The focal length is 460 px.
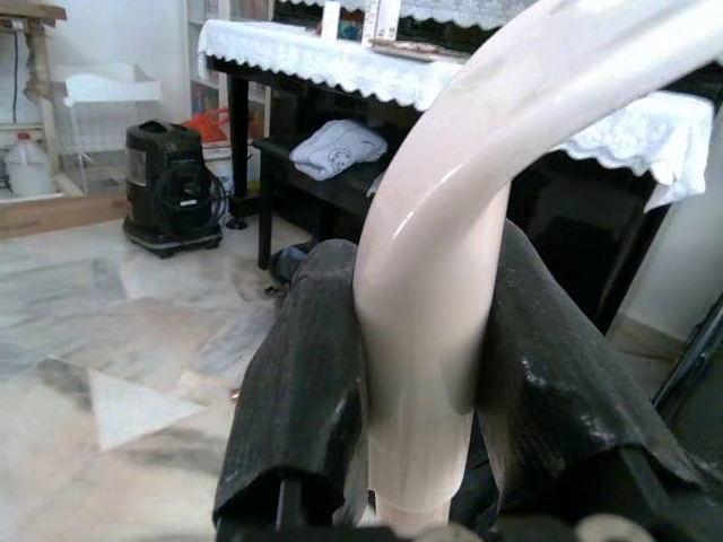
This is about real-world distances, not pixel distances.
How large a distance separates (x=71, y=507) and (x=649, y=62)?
102.1cm

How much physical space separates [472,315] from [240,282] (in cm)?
142.8

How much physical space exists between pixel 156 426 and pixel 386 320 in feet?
3.36

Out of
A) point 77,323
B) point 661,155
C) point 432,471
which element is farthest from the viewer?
point 77,323

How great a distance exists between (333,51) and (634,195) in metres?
0.80

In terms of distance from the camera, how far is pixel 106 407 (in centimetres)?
95.9

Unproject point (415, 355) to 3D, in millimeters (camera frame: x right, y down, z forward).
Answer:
(8, 14, 67)

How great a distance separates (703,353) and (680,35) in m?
0.88

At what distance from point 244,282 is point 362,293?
4.664ft

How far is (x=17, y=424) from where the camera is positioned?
0.90m

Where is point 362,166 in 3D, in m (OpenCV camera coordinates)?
(-0.002, -0.245, 1.179)

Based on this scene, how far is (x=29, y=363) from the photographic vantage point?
40.64 inches

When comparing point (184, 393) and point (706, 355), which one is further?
point (184, 393)

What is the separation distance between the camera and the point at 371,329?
0.07 metres

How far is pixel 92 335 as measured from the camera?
3.722 ft

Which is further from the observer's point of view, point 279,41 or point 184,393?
point 279,41

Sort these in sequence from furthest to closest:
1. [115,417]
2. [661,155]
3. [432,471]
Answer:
[115,417]
[661,155]
[432,471]

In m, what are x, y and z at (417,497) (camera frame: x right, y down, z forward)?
(0.011, 0.049, 0.095)

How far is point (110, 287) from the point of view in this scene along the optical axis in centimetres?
132.1

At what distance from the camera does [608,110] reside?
8.5 centimetres

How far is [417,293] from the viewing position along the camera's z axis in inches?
2.42

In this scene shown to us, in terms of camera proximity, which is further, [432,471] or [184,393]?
[184,393]

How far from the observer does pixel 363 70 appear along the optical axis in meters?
1.15
